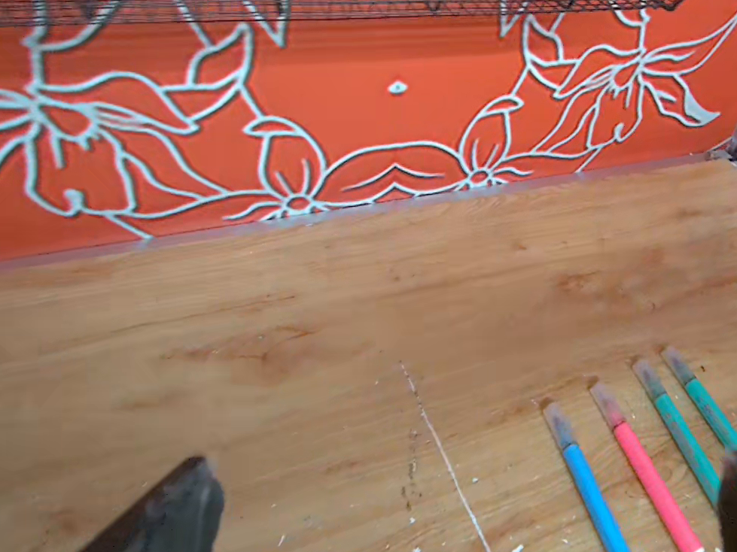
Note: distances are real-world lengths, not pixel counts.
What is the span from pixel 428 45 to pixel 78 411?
0.434m

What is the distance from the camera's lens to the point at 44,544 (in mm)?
408

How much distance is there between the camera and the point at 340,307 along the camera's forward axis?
0.521 meters

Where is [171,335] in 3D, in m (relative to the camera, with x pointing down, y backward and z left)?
(0.044, -0.510, 0.170)

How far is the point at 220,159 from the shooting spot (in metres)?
0.561

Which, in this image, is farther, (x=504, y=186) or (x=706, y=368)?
(x=504, y=186)

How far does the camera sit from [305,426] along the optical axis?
449 mm

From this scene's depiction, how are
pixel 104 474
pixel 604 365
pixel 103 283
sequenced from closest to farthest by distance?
pixel 104 474 → pixel 604 365 → pixel 103 283

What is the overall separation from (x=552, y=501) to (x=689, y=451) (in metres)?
0.125

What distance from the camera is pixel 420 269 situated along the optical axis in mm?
550

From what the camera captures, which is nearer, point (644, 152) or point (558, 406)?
point (558, 406)

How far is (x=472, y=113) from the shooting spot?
0.580 meters

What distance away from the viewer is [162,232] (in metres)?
0.610

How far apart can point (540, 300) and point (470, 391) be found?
0.422 feet

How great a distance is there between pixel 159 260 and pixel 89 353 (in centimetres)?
10.5

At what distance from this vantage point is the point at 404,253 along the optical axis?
1.857ft

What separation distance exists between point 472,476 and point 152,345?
0.975 feet

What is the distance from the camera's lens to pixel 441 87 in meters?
0.549

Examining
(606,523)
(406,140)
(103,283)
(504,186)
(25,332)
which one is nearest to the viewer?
(606,523)

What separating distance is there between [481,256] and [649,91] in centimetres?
33.3

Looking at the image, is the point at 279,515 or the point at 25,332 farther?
the point at 25,332

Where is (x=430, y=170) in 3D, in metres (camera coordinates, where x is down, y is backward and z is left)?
(-0.127, -0.628, -0.081)

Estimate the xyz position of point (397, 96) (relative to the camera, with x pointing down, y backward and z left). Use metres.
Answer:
(-0.188, -0.548, -0.035)
